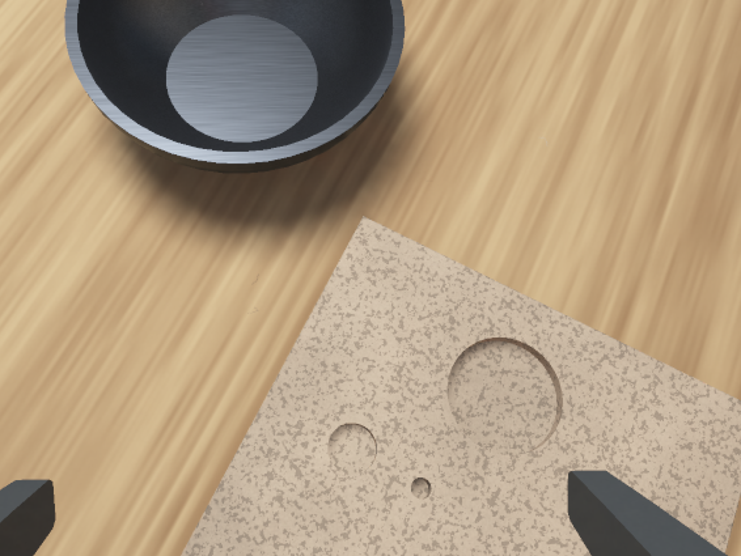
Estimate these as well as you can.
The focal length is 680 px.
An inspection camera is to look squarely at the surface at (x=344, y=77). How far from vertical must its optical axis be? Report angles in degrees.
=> 44
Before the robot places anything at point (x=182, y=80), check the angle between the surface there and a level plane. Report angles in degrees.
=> 0
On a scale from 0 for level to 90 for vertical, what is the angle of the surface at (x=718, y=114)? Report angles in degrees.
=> 0
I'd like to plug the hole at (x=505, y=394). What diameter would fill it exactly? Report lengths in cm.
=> 4
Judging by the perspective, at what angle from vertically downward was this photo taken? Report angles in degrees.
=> 20
